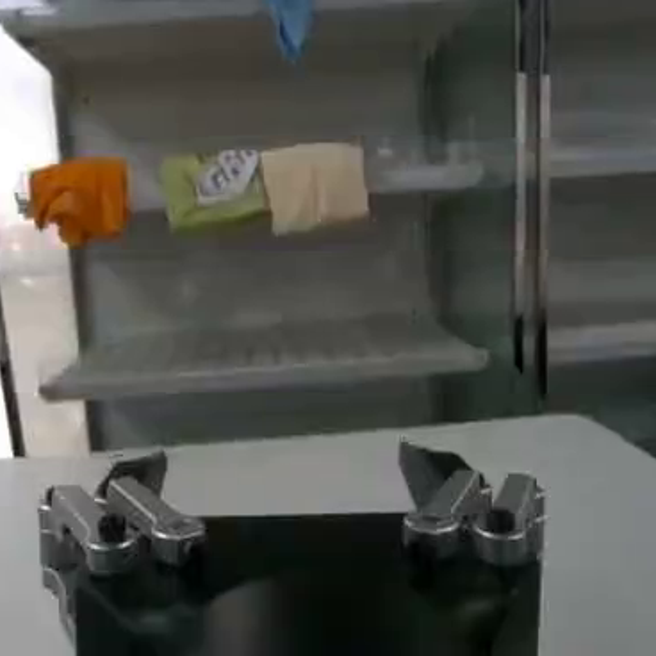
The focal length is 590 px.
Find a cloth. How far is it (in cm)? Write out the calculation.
Location: (311, 172)
Endpoints: (268, 192), (364, 179)
Size in pixels = sqrt((364 - 268)^2 + (192 - 179)^2) = 97 px
True size: about 18.3 cm
Distance = focal length * true size / size in pixels = 590 * 18.3 / 97 = 111.3 cm
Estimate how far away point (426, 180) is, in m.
1.142
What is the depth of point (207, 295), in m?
1.541
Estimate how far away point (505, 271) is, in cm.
111.0
